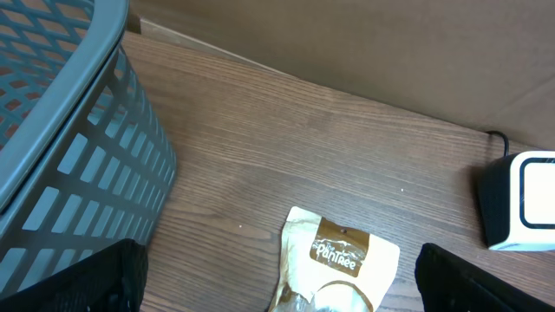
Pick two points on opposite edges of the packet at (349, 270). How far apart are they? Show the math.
Actual size ≈ 14.9 cm
Edges: (280, 259), (394, 277)
Size in the image = √((394 - 280)² + (277 - 259)²) = 115 px
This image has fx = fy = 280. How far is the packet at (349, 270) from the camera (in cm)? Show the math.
Depth = focal length × actual size / size in the image = 280 × 14.9 / 115 = 36.3 cm
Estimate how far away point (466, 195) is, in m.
0.41
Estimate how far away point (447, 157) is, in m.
0.43
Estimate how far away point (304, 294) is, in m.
0.34
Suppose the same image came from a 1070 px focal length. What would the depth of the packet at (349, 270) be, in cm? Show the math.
Depth = focal length × actual size / size in the image = 1070 × 14.9 / 115 = 138.6 cm
